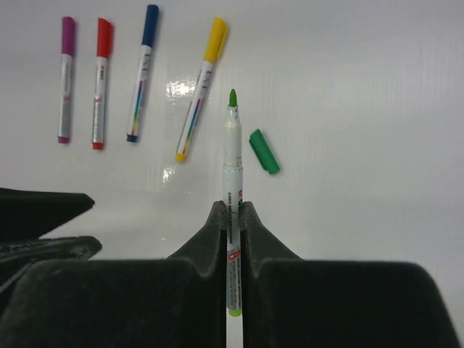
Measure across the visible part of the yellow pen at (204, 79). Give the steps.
Actual span ≈ 14.0 cm
Edges: (181, 162), (222, 20)
Span in the image = √((222 − 181)² + (162 − 20)²) = 148 px
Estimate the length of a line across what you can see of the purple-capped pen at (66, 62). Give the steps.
Actual span ≈ 14.1 cm
Edges: (63, 143), (69, 17)
Span in the image = √((69 − 63)² + (143 − 17)²) = 126 px
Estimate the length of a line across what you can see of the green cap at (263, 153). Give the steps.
Actual span ≈ 4.2 cm
Edges: (252, 132), (274, 173)
Span in the image = √((274 − 252)² + (173 − 132)²) = 47 px
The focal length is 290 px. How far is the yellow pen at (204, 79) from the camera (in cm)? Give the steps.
Depth = focal length × actual span ÷ span in the image = 290 × 14.0 ÷ 148 = 27.4 cm
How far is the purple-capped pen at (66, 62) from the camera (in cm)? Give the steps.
Depth = focal length × actual span ÷ span in the image = 290 × 14.1 ÷ 126 = 32.5 cm
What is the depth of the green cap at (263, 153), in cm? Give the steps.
Depth = focal length × actual span ÷ span in the image = 290 × 4.2 ÷ 47 = 25.9 cm
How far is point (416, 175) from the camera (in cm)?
23.1
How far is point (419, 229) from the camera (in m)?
0.230
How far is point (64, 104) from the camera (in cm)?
31.9
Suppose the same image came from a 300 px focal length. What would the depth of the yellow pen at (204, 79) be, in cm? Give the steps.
Depth = focal length × actual span ÷ span in the image = 300 × 14.0 ÷ 148 = 28.4 cm
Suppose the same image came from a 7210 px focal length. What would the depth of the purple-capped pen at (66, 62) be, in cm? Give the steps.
Depth = focal length × actual span ÷ span in the image = 7210 × 14.1 ÷ 126 = 806.8 cm
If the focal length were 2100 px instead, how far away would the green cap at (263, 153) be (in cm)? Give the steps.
Depth = focal length × actual span ÷ span in the image = 2100 × 4.2 ÷ 47 = 187.7 cm
